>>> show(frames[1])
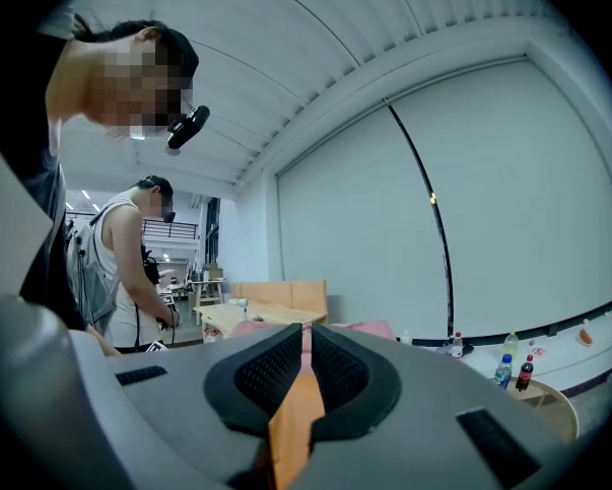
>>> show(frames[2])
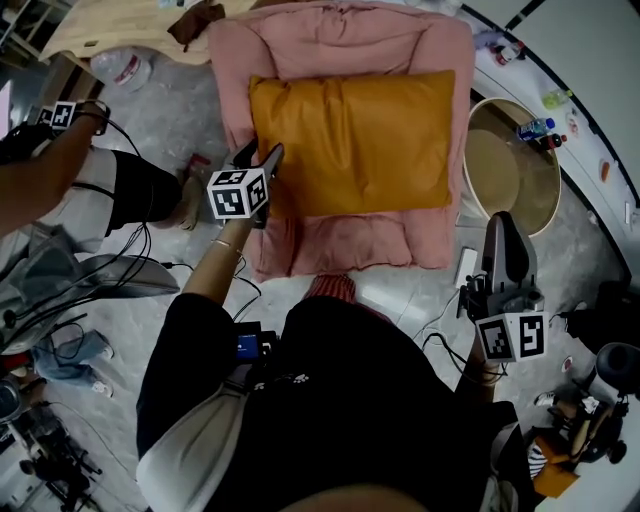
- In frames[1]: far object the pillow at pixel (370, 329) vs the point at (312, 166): the point at (312, 166)
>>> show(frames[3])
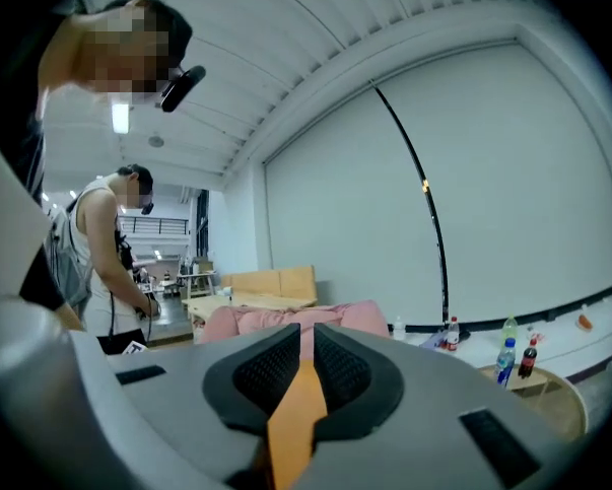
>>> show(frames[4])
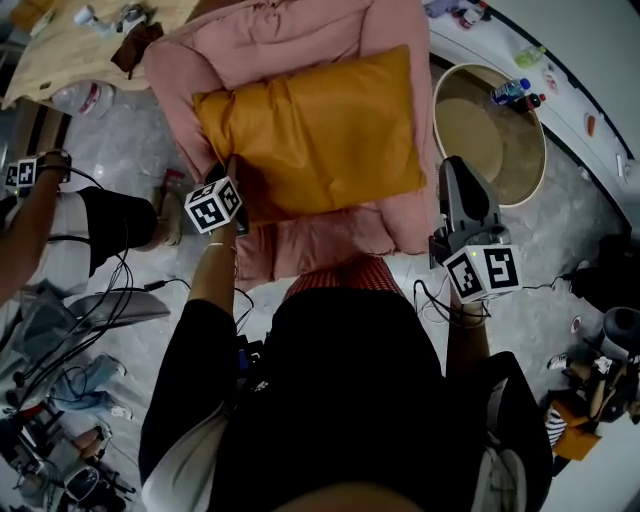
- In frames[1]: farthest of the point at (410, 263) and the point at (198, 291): the point at (198, 291)
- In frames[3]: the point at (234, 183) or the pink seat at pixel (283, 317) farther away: the point at (234, 183)
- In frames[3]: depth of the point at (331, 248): 132.6 cm
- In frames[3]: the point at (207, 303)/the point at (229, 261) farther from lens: the point at (229, 261)
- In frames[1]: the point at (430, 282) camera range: 85.0 cm
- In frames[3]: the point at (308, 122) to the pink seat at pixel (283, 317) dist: 194.5 cm
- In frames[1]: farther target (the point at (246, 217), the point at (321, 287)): the point at (246, 217)
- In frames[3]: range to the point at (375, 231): 107.2 cm
